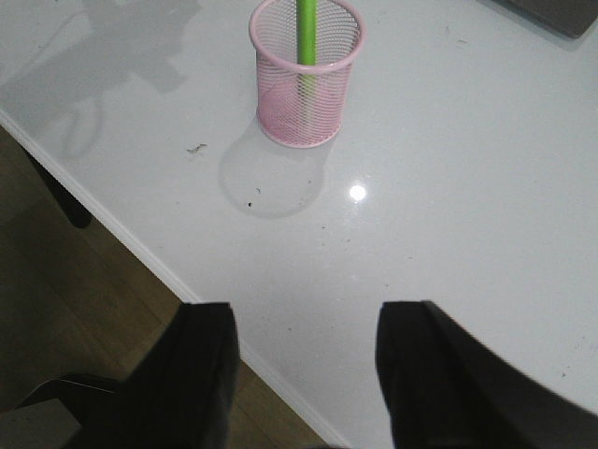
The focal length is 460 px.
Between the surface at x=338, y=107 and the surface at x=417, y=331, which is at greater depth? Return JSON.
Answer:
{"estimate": "surface at x=338, y=107"}
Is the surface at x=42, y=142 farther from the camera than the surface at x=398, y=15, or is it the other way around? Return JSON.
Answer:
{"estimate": "surface at x=398, y=15"}
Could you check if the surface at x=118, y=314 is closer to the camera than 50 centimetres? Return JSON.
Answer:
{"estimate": false}
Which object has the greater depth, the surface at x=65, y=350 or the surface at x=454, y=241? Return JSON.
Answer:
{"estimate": "surface at x=65, y=350"}
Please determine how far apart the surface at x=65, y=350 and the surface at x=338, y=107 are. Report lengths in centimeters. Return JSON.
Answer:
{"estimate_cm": 100.9}
